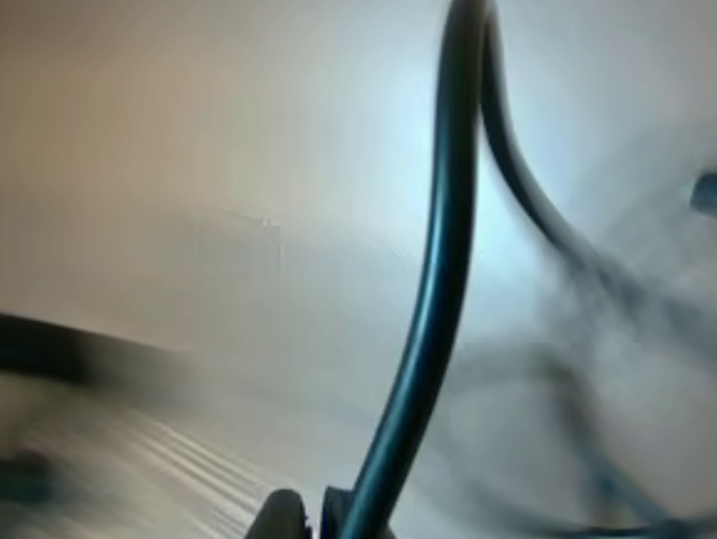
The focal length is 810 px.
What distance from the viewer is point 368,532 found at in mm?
79

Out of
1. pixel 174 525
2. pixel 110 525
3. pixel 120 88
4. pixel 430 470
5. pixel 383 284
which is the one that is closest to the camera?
pixel 430 470

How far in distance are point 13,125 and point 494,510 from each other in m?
0.49

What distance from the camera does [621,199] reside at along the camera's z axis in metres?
0.31

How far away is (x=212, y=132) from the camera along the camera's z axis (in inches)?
18.42

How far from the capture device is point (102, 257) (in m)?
0.52

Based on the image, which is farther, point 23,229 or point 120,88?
point 23,229

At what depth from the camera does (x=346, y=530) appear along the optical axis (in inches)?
3.15

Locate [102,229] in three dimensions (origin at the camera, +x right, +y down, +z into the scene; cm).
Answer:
(-16.9, -2.6, 52.3)

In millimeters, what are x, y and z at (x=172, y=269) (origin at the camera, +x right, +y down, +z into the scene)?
(-111, 0, 474)

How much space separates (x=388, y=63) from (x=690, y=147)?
153 millimetres

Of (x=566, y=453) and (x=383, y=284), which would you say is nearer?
(x=566, y=453)

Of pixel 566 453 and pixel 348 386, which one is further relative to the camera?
pixel 348 386

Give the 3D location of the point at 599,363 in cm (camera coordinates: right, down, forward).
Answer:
(9.1, 3.5, 31.0)

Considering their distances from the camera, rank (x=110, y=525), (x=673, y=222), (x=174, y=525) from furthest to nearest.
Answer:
1. (x=110, y=525)
2. (x=174, y=525)
3. (x=673, y=222)

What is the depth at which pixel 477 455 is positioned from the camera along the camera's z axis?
33.6cm

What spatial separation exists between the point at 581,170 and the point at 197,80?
25.8 centimetres

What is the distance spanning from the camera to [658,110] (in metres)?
0.31

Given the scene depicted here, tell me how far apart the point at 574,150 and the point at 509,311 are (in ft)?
0.23

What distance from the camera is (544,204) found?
332 mm

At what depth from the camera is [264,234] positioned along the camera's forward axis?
430mm

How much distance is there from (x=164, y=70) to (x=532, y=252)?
0.29 metres

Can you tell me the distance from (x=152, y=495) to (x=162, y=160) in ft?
0.66
